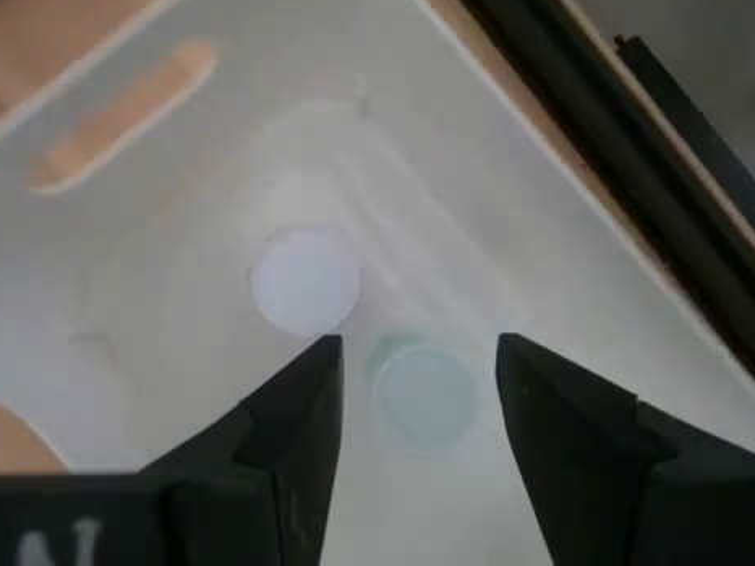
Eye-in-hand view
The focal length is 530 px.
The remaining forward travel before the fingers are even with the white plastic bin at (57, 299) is 6.8 cm.
